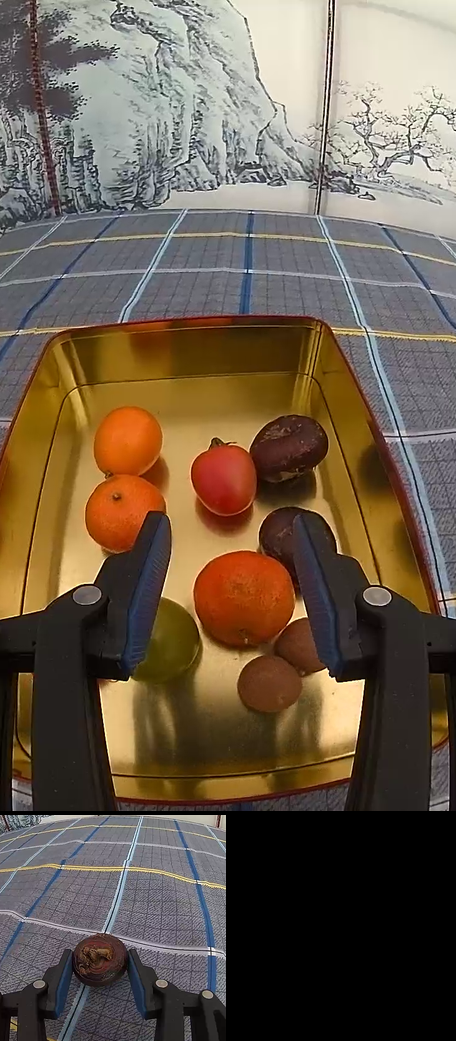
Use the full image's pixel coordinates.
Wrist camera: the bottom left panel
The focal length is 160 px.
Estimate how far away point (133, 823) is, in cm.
38.0
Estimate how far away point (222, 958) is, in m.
0.114
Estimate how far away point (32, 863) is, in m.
0.290
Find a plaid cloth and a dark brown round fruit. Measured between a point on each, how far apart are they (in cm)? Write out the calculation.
Plaid cloth: pixel (152, 897), depth ≈ 17.9 cm
Dark brown round fruit: pixel (100, 959), depth ≈ 10.8 cm
Difference across the image ≈ 8.0 cm
Depth difference = 17.9 - 10.8 = 7.1 cm
Straight-line distance = √(difference across the image² + depth difference²) = √(8.0² + 7.1²) = 10.7 cm
